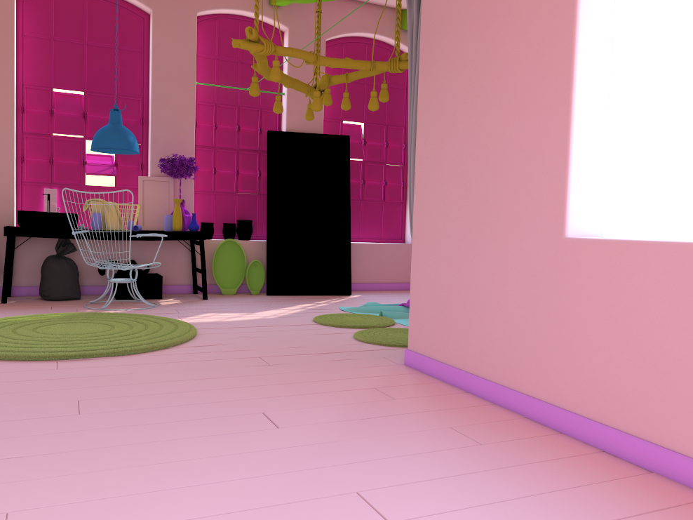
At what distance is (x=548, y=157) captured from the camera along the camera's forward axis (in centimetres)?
307

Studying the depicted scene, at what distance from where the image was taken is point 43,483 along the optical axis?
2200mm

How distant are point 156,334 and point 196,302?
244cm

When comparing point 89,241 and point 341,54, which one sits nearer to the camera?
point 89,241

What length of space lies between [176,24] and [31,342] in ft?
16.2

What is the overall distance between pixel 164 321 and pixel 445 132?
3.02 meters

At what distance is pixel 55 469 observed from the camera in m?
2.32

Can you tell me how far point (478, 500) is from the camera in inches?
85.8

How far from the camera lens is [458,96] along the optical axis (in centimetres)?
376

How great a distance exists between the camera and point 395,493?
221 centimetres

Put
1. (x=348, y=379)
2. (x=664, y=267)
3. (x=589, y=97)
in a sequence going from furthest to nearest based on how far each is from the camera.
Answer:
(x=348, y=379) → (x=589, y=97) → (x=664, y=267)

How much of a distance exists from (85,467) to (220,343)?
247cm

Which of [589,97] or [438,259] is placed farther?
[438,259]

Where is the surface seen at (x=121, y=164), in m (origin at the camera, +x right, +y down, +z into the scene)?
(-2.84, -1.20, 7.86)

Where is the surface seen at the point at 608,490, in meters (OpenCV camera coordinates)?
(0.97, 0.85, 2.29)

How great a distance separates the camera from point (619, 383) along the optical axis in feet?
8.73

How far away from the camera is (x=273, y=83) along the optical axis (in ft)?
28.3

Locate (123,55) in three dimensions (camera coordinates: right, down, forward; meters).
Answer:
(-2.79, -2.56, 7.79)

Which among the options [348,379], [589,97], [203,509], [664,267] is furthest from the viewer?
[348,379]

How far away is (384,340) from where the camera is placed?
16.6 feet

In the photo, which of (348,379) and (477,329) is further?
(348,379)

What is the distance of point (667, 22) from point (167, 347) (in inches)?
149

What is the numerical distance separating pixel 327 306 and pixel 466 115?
3.96 meters
